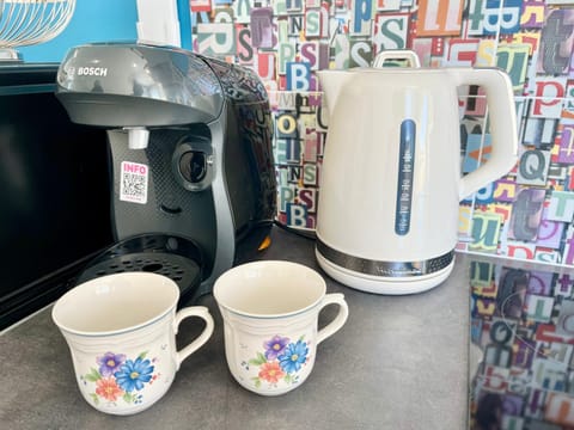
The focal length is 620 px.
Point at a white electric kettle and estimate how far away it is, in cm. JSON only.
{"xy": [402, 171], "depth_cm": 59.3}
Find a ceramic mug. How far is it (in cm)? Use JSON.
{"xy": [126, 338], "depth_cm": 46.2}
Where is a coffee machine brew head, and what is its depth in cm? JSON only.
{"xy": [136, 88], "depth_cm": 51.6}
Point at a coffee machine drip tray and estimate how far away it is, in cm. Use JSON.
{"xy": [152, 260], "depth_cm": 63.4}
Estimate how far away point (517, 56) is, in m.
0.674
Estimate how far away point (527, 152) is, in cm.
69.8
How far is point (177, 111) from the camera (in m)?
0.539
